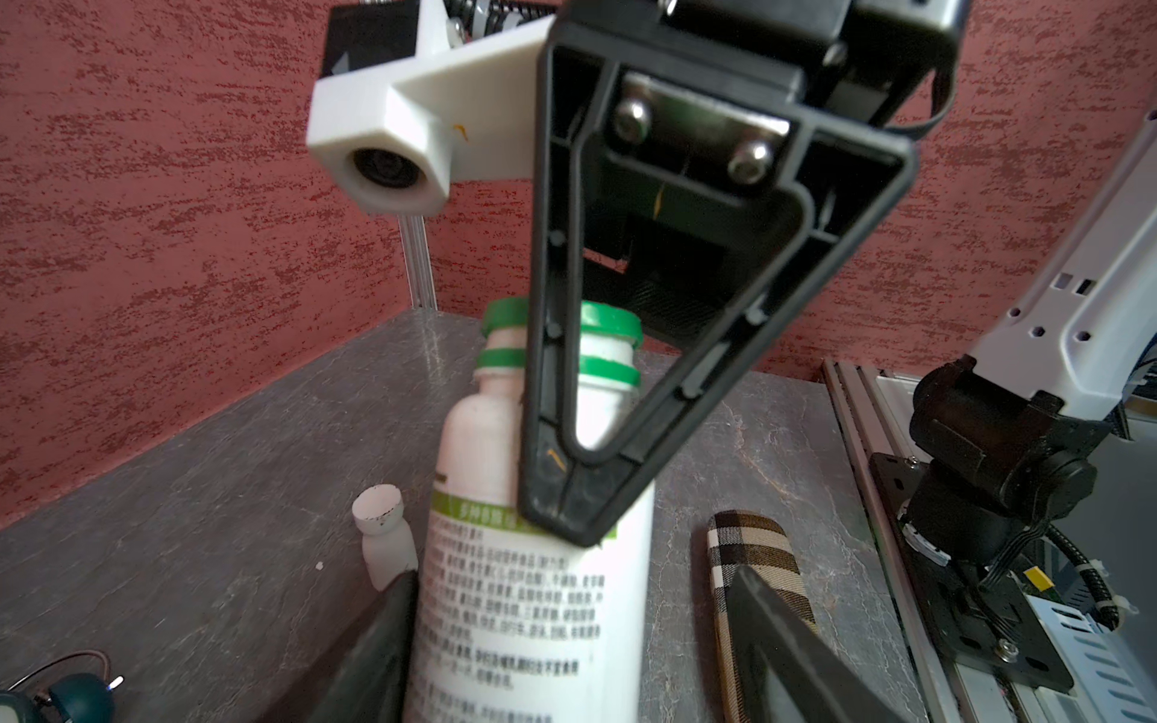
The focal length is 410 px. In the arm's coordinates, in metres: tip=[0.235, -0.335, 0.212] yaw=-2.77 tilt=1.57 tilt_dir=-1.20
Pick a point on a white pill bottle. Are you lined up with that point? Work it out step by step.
White pill bottle: at (532, 608)
Going straight down, the gripper lands at: (570, 594)
Offset right in the picture ≈ -0.007 m
Offset up in the picture ≈ -0.015 m
Picture right, in the arm's axes = (cos(yaw), sin(yaw)) = (cos(-2.77), sin(-2.77)) = (-0.932, -0.363)
Picture up, in the arm's axes = (-sin(yaw), cos(yaw)) = (0.363, -0.932)
Move = offset right · picture right + offset up · picture up = -0.007 · (-0.932, -0.363) + (-0.015) · (0.363, -0.932) = (0.001, 0.017) m
Goal = tip + move = (0.235, -0.335) + (0.001, 0.017) = (0.236, -0.318) m
Length of the move = √(0.001² + 0.017²) = 0.017 m
Lined up (within 0.02 m)? 0.017 < 0.02, so yes
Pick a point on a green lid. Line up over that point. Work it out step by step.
Green lid: at (596, 317)
Going straight down, the gripper lands at: (570, 594)
Offset right in the picture ≈ 0.006 m
Offset up in the picture ≈ 0.015 m
Picture right, in the arm's axes = (cos(yaw), sin(yaw)) = (cos(-2.77), sin(-2.77)) = (-0.932, -0.363)
Picture up, in the arm's axes = (-sin(yaw), cos(yaw)) = (0.363, -0.932)
Move = offset right · picture right + offset up · picture up = 0.006 · (-0.932, -0.363) + 0.015 · (0.363, -0.932) = (0.000, -0.016) m
Goal = tip + move = (0.235, -0.335) + (0.000, -0.016) = (0.235, -0.351) m
Length of the move = √(0.000² + (-0.016)²) = 0.016 m
Lined up to begin with (within 0.02 m)? 0.016 < 0.02, so yes
